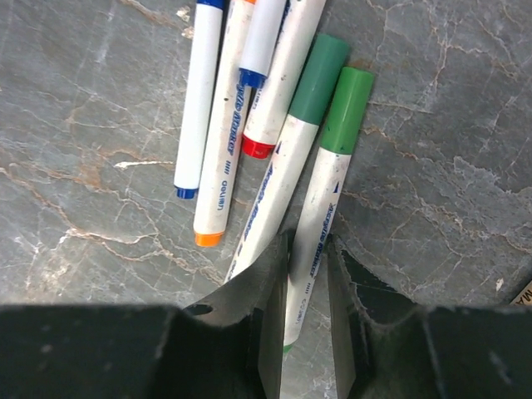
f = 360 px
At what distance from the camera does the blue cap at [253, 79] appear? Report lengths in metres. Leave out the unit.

0.125

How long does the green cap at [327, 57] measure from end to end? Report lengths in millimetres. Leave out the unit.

30

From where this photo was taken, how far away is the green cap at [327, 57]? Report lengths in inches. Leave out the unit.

5.0

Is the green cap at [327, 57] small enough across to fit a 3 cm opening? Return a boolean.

true

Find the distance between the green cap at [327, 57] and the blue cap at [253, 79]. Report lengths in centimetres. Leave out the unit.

2.7

